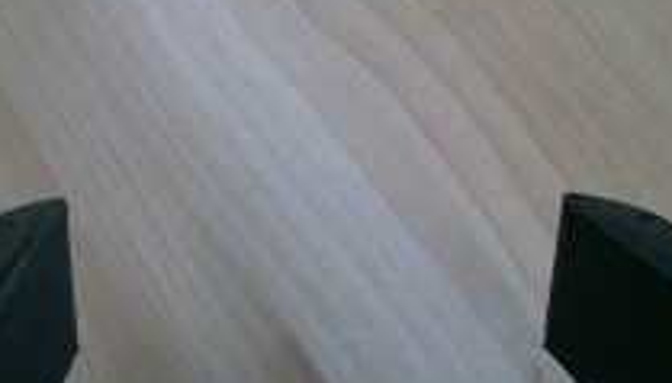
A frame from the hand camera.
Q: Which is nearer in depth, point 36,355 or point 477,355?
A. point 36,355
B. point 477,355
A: A
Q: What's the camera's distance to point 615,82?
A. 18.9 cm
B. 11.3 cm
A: A
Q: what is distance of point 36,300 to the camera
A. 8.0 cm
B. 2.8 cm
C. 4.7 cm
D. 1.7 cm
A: A
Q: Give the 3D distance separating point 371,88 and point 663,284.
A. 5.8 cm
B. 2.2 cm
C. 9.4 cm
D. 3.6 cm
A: C
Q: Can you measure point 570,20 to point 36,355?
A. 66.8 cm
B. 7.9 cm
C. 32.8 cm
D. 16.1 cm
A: D
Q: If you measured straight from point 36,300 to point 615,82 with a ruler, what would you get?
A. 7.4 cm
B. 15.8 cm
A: B
